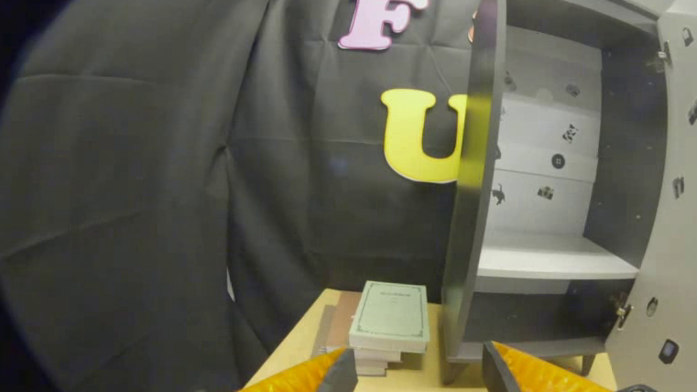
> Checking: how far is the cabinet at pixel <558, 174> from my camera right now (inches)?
around 24.2 inches
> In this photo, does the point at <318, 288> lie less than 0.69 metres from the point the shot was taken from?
no
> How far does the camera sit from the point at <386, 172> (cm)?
around 91.0 centimetres
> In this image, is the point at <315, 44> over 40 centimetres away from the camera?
yes
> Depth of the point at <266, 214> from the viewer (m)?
around 0.996 metres
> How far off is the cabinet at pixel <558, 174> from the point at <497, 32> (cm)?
around 48.0 centimetres
